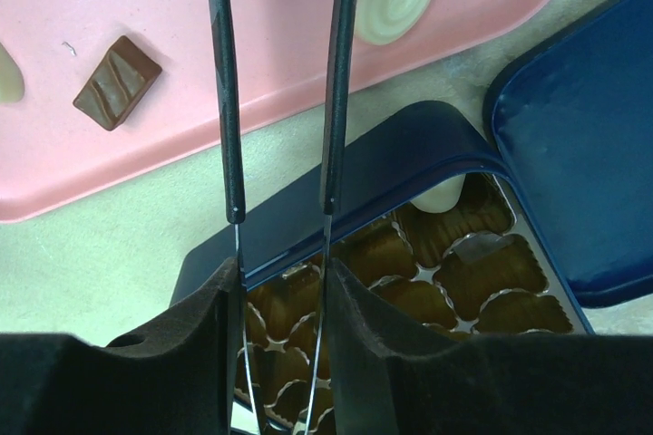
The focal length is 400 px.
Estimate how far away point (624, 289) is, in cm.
25.0
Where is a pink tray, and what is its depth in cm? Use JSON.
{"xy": [6, 160], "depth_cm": 19.9}
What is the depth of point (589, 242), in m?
0.230
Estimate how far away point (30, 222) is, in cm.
22.7
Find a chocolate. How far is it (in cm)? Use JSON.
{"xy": [126, 72], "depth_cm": 15.9}
